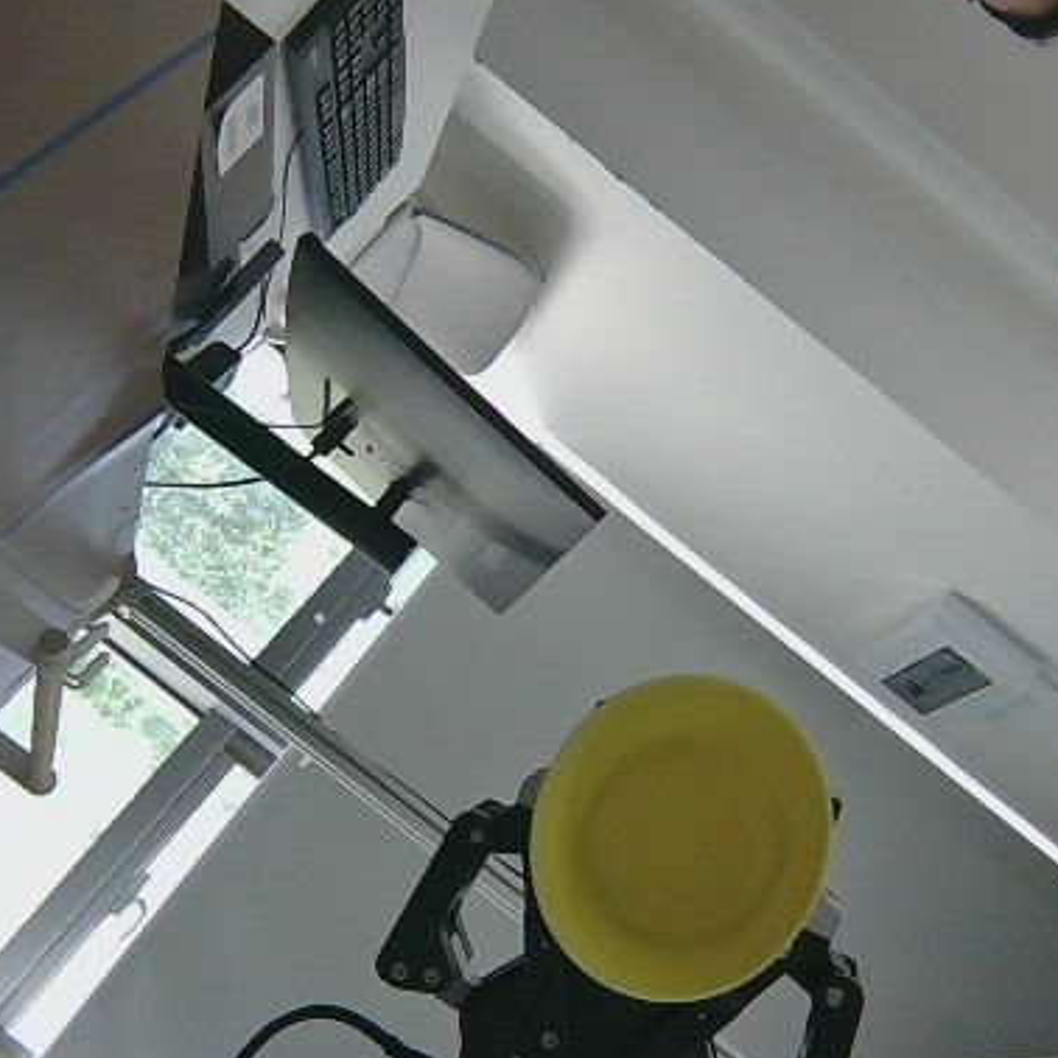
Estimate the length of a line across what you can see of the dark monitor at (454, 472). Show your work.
True span ≈ 31.1 cm
Endpoints: (285, 316), (550, 561)
Apparent span = √((550 − 285)² + (561 − 316)²) = 361 px
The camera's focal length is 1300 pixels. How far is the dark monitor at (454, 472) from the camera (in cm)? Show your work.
Depth = focal length × true span ÷ apparent span = 1300 × 31.1 ÷ 361 = 112.0 cm
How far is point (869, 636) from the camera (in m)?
2.839
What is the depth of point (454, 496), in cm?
117.1
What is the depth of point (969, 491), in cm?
234.0
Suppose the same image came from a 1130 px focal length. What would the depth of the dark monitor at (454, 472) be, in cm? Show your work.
Depth = focal length × true span ÷ apparent span = 1130 × 31.1 ÷ 361 = 97.3 cm
